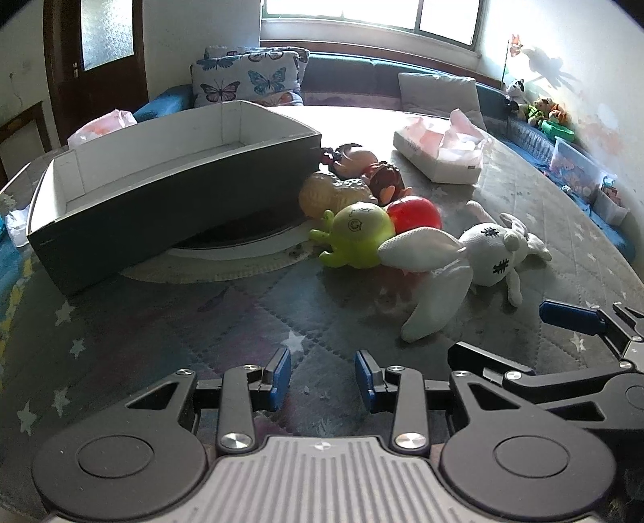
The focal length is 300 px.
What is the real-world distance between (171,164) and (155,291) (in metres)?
0.228

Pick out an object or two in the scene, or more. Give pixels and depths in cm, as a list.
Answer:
- green frog toy (356,233): 20.3 cm
- dark cardboard box (161,196): 20.1 cm
- red ball (415,213): 22.3 cm
- tan peanut-shaped toy (332,192): 25.7 cm
- brown-haired doll (378,172): 26.6 cm
- quilted worktop (226,322): 19.5 cm

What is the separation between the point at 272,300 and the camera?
0.211 m

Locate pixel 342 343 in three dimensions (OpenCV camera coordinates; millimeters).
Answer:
(12, 39, 192)

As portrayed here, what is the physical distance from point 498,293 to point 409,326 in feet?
0.361

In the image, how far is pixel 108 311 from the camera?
189 mm

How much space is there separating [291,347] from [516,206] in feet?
1.217

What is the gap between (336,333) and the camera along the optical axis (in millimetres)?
197

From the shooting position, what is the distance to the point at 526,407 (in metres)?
0.064

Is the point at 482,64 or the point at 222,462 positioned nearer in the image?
the point at 222,462

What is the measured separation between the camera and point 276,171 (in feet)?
0.867

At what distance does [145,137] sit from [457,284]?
39.3 cm

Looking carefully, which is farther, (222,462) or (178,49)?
(178,49)

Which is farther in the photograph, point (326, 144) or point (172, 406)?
point (326, 144)

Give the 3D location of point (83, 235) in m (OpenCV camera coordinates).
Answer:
(-0.182, -0.036, 0.170)

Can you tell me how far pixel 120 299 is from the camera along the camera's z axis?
0.650 ft

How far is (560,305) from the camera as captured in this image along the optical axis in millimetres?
171

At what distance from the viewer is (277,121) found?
0.316m
